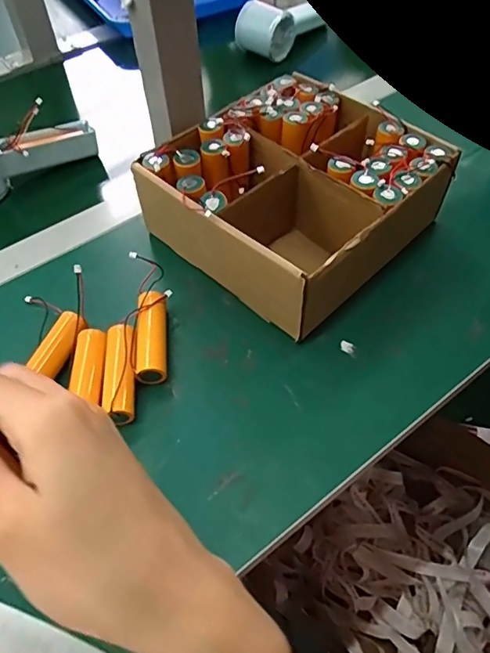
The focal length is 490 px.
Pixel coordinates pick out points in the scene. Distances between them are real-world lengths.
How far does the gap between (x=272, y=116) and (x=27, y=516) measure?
1.242ft

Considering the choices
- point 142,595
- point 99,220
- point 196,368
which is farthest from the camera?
point 99,220

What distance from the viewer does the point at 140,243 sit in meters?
0.44

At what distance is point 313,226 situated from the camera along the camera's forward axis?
0.41 metres

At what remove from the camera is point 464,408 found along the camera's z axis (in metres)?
1.25

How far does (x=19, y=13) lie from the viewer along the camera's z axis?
0.60 meters

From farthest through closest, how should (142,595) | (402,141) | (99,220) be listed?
(99,220), (402,141), (142,595)

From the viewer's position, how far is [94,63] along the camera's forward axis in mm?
697

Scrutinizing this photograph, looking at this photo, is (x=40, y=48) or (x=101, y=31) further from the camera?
(x=101, y=31)

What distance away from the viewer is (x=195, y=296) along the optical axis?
1.321 ft

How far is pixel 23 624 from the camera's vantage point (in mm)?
235

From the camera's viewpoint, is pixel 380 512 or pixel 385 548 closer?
pixel 385 548

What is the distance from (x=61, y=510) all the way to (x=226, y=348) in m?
0.23

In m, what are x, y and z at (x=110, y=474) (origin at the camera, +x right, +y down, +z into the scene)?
(-0.044, 0.048, 0.162)

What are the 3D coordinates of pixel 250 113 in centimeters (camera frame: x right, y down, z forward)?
(0.4, -18.6, 43.1)

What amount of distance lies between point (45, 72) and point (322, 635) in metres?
0.87

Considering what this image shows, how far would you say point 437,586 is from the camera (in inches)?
26.70

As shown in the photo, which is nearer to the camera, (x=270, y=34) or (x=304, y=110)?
(x=304, y=110)

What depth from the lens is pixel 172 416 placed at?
342 millimetres

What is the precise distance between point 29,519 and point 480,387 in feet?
4.19

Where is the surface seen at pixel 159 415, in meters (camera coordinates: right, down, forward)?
(-0.059, 0.062, 0.343)

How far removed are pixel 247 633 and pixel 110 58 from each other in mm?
786

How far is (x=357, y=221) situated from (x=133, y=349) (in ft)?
0.62
